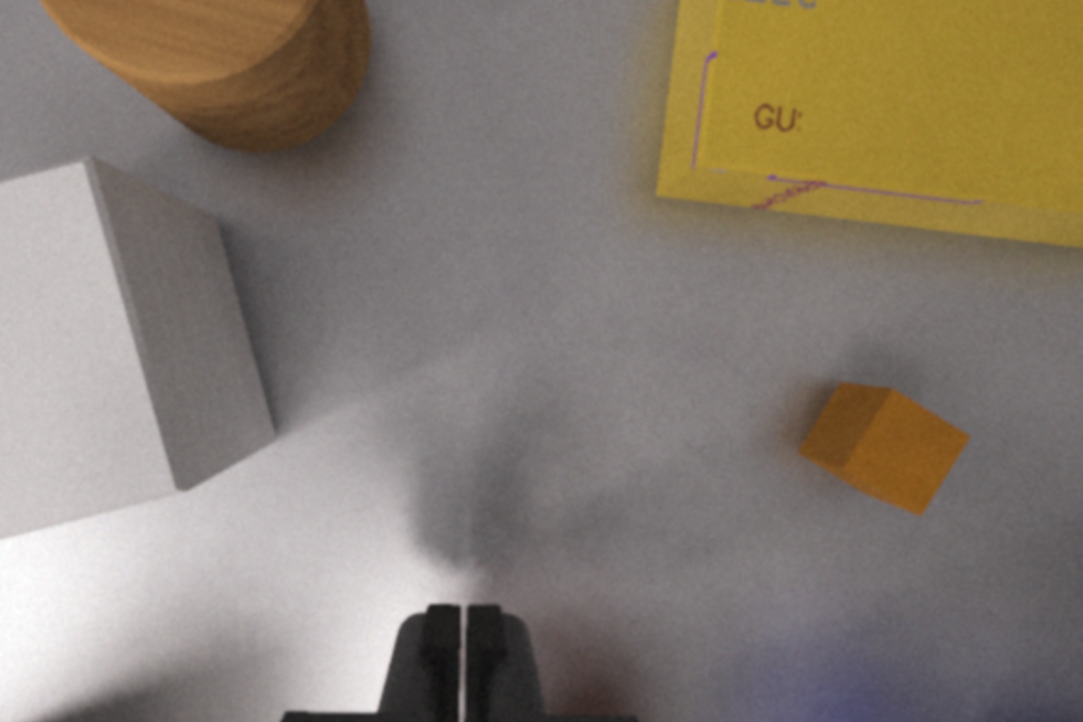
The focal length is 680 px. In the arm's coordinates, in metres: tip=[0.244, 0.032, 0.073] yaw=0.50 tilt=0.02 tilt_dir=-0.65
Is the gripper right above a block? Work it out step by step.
Block: pixel (884, 445)
Going straight down, the gripper lands at: (463, 595)
Error right in the image ≈ 0.095 m
Error up in the image ≈ 0.044 m
Image right, in the arm's axes = (cos(yaw), sin(yaw)) = (cos(0.50), sin(0.50)) = (0.878, 0.479)
Image up, in the arm's axes = (-sin(yaw), cos(yaw)) = (-0.479, 0.878)
Move = error right * image right + error up * image up = 0.095 * (0.878, 0.479) + 0.044 * (-0.479, 0.878) = (0.062, 0.084) m
New position = tip + move = (0.244, 0.032) + (0.062, 0.084) = (0.306, 0.116) m
Length of the move = sqrt(0.062^2 + 0.084^2) = 0.104 m
Lined up (within 0.02 m)? 0.104 >= 0.02, so no
